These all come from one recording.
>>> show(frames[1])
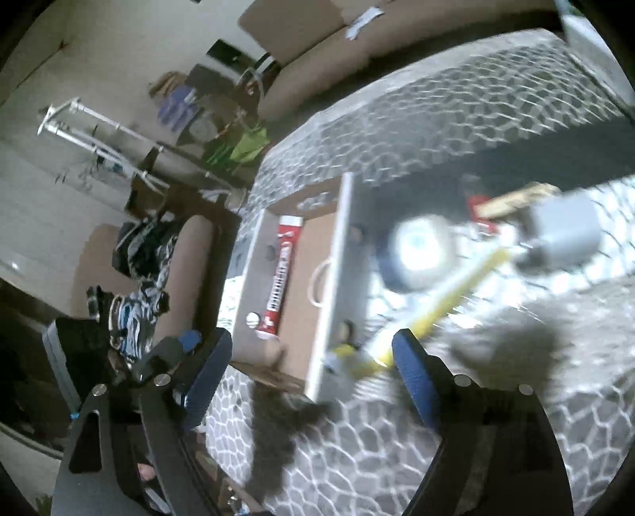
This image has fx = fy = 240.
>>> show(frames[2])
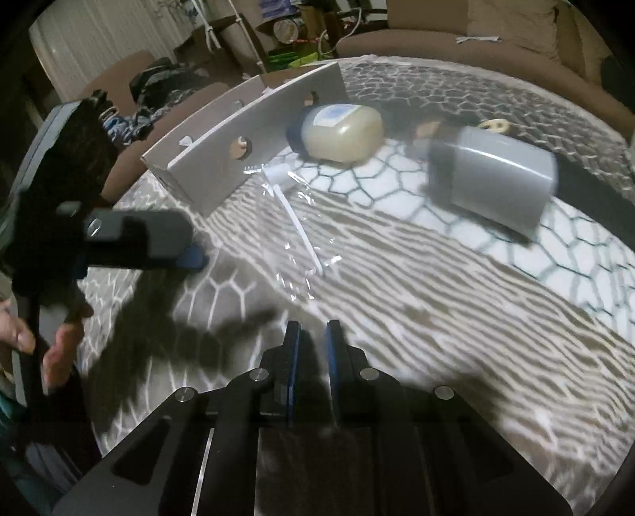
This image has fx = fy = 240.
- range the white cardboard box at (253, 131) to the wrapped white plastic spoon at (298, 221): 0.118 metres
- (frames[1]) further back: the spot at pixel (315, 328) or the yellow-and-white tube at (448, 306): the spot at pixel (315, 328)
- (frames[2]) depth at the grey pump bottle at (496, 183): 0.102 metres
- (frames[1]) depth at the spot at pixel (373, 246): 0.292 metres
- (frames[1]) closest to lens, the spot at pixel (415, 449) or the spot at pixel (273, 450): the spot at pixel (415, 449)
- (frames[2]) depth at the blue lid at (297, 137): 0.201 metres
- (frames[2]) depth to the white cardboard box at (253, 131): 0.216 metres
